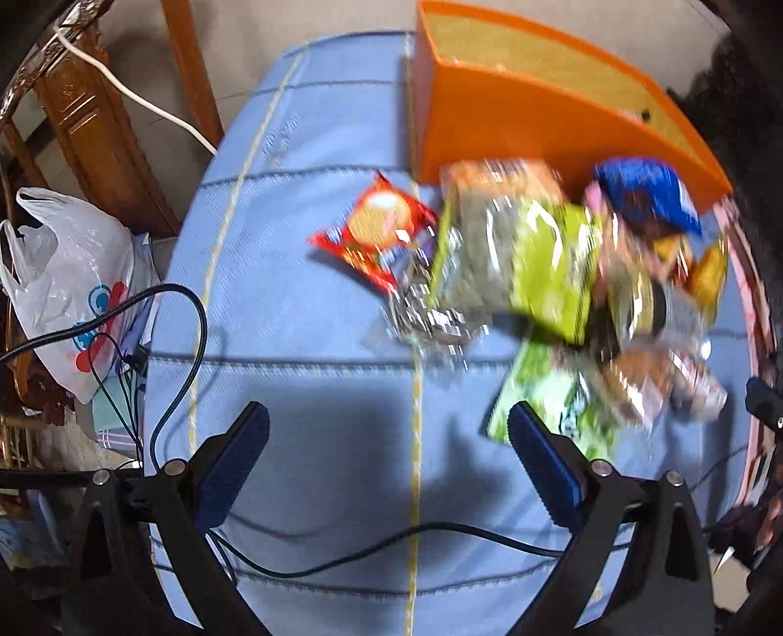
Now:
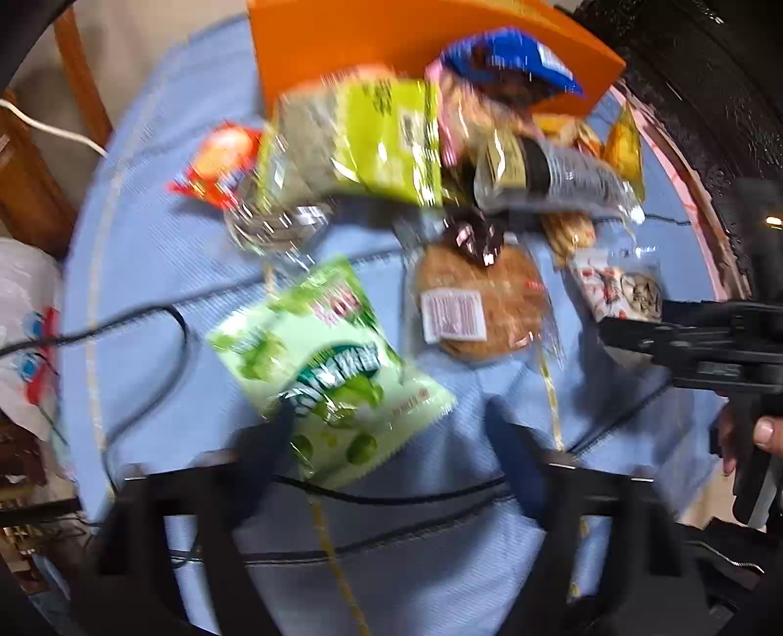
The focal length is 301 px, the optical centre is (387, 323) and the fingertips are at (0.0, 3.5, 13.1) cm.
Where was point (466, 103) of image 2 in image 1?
[617, 240]
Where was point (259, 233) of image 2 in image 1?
[423, 328]
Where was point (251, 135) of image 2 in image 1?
[413, 208]
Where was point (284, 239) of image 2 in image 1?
[447, 342]
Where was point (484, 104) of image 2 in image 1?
[628, 240]
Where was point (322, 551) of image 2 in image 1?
[407, 591]
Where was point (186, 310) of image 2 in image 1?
[325, 373]
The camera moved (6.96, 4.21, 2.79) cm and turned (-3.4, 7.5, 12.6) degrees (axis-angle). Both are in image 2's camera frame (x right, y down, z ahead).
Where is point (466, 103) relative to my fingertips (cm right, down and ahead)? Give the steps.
In image 1: (617, 240)
Lens distortion: too large to triangulate
Depth by eye: about 14.2 cm
Right of the camera: about 4.7 cm
Down from the camera: about -13.3 cm
Offset = (right, down, depth) - fingertips = (4.7, -13.3, 14.2) - (0.0, 3.5, 13.1) = (4.7, -16.8, 1.1) cm
Would the fingertips close on that exact spot? no
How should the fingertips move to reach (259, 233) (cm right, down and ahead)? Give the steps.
In image 1: (423, 328)
Lens distortion: too large to triangulate
Depth by eye: about 16.2 cm
Right of the camera: about -7.6 cm
Down from the camera: about -5.4 cm
Offset = (right, down, depth) - fingertips = (-7.6, -5.4, 16.2) - (0.0, 3.5, 13.1) = (-7.6, -8.9, 3.1) cm
Would the fingertips close on that exact spot? no
